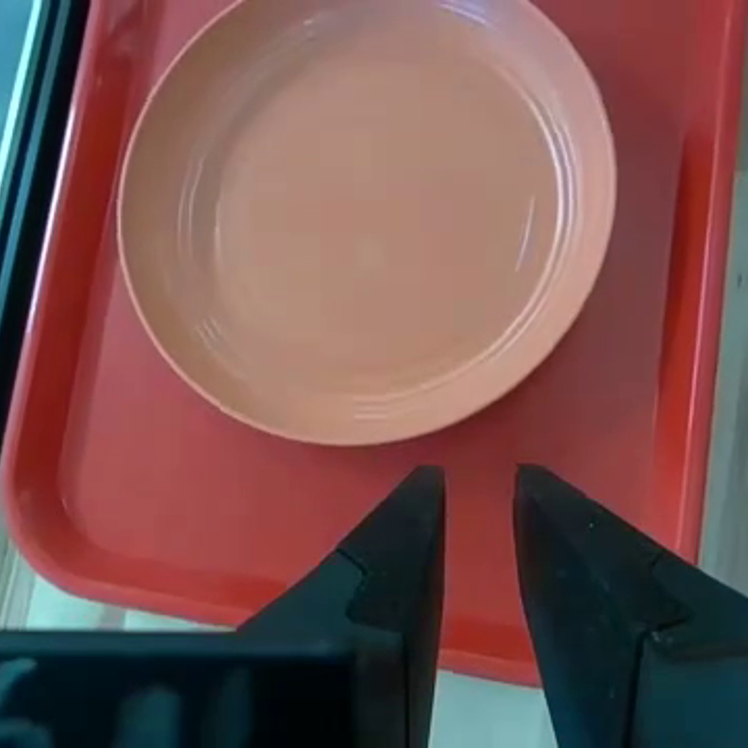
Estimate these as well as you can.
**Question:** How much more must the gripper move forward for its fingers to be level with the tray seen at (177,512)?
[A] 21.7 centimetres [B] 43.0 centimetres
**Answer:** A

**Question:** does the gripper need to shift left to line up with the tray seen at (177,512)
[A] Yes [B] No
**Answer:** A

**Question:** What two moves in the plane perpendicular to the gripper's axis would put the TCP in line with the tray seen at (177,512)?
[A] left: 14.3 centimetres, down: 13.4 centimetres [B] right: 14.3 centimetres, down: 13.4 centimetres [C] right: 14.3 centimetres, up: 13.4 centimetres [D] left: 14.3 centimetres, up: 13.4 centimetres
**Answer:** A

